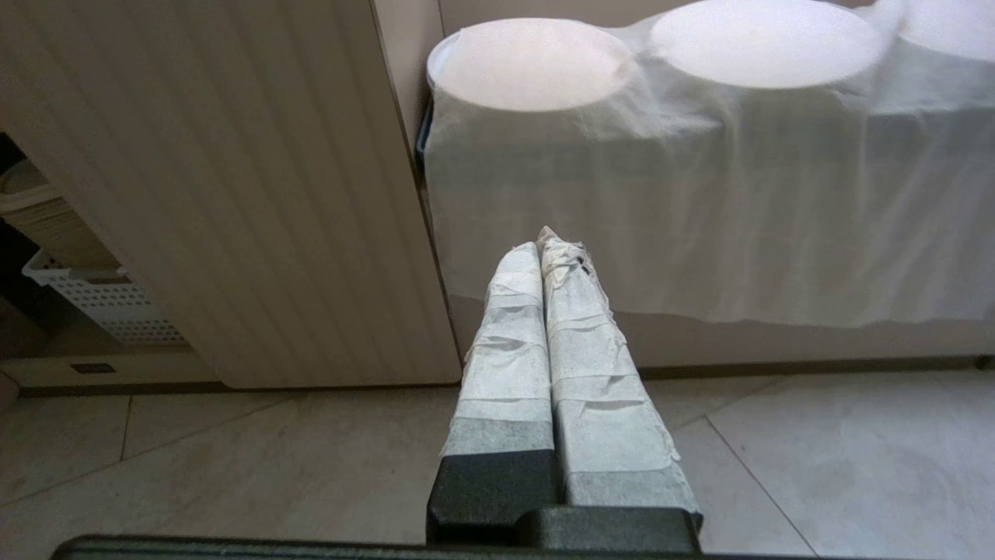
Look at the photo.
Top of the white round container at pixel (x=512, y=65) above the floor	0.487 metres.
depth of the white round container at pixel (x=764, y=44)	0.570 metres.
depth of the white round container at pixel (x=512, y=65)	0.581 metres.
